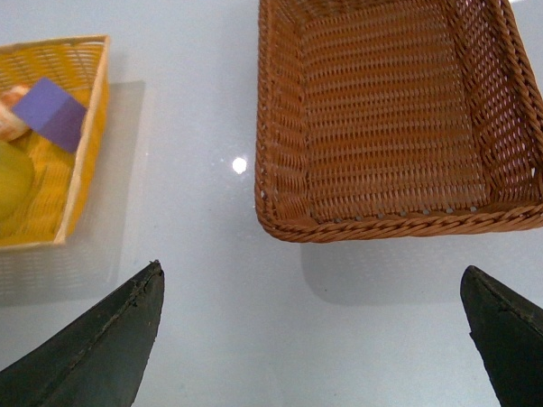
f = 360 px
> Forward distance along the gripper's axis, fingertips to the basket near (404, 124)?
Around 0.283 meters to go.
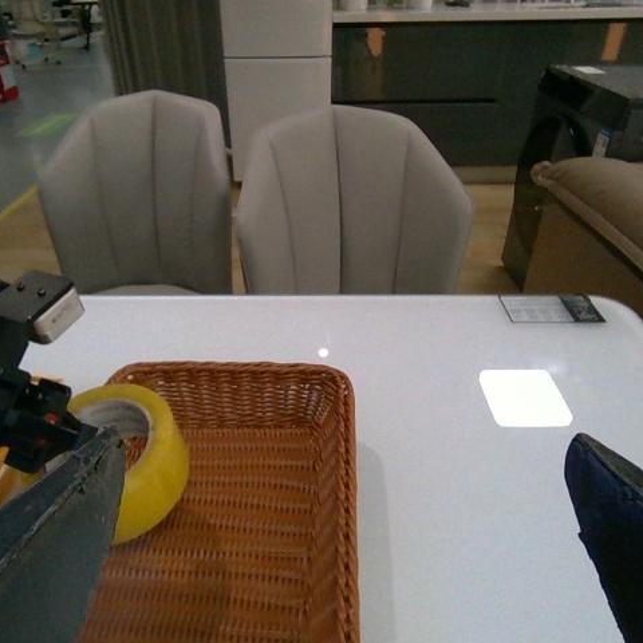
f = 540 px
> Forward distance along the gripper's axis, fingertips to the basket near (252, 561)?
Around 0.202 meters to go.
